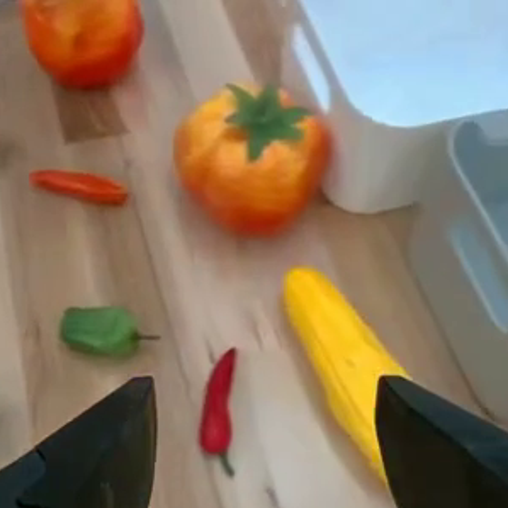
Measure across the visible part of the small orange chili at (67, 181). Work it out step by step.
Actual span ≈ 5.8 cm
Opposite edges: (33, 173), (126, 196)
Span in pixels = sqrt((126 - 33)^2 + (196 - 173)^2) = 96 px
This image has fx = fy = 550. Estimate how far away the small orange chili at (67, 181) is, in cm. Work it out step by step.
Depth = focal length * actual span / span in pixels = 550 * 5.8 / 96 = 33.2 cm
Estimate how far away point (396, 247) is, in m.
0.32
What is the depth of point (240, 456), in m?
0.26
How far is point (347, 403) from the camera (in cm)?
24.8
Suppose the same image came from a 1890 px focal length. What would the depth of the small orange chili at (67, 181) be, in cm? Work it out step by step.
Depth = focal length * actual span / span in pixels = 1890 * 5.8 / 96 = 114.2 cm
